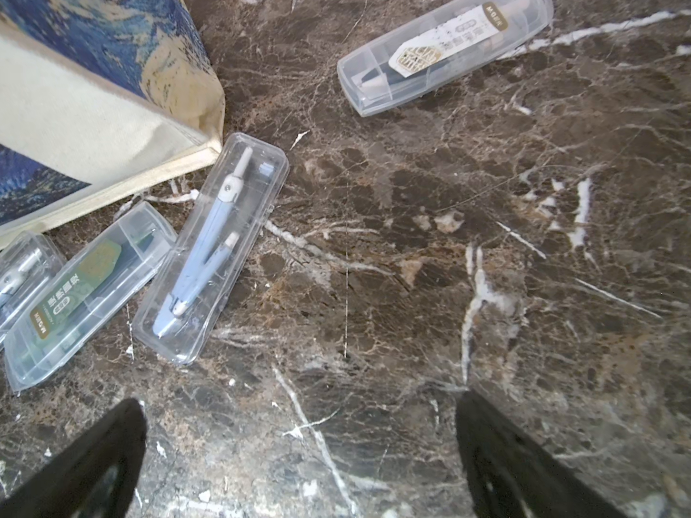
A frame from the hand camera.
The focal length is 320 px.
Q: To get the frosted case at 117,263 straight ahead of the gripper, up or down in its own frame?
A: down
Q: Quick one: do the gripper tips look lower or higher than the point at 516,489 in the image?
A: higher
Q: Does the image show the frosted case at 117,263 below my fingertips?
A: no
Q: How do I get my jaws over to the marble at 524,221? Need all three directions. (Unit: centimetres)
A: 12.9 to the right; 1.0 up; 10.6 forward
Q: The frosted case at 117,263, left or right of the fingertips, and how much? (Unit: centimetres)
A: 12.0 to the left
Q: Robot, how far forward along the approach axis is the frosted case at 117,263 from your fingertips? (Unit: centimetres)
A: 11.4
